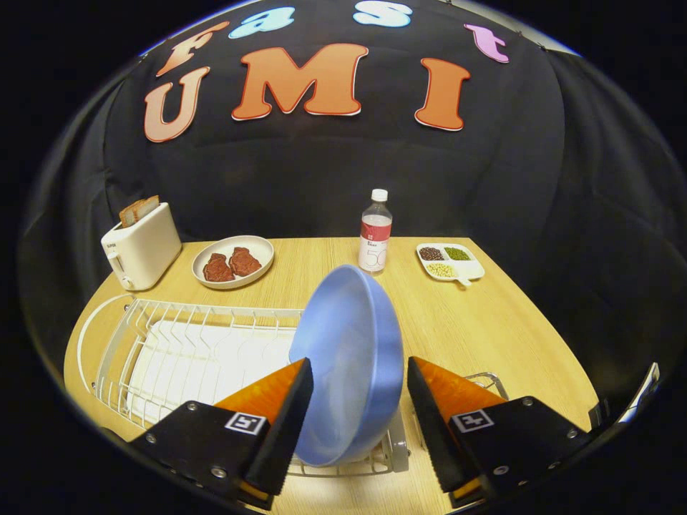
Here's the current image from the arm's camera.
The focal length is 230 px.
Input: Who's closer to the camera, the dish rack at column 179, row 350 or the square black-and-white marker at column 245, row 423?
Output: the square black-and-white marker
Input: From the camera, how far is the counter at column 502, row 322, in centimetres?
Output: approximately 35.0cm
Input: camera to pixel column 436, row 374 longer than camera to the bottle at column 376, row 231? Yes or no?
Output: no
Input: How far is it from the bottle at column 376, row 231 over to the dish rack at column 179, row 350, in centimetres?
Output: approximately 41.5cm
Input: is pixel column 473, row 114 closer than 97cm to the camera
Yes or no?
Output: yes
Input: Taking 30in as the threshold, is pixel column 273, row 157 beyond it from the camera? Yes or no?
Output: no
